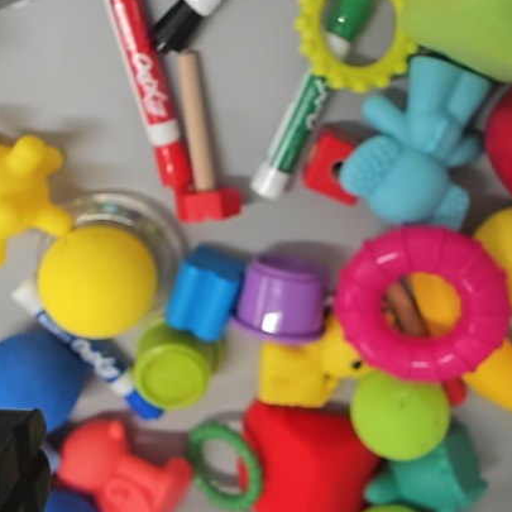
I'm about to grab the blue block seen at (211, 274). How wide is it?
It measures about 3.7 cm.
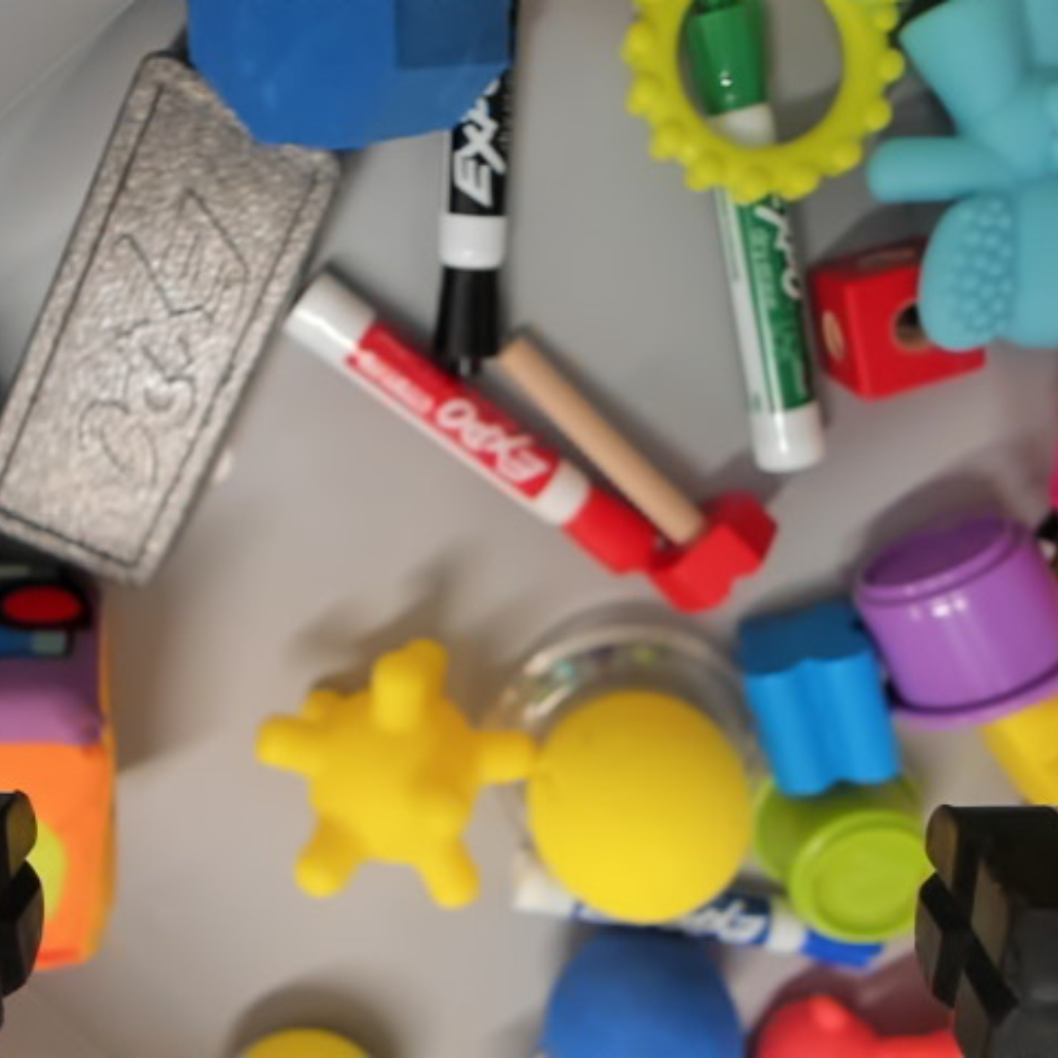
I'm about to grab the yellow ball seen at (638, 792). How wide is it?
It measures about 6.2 cm.
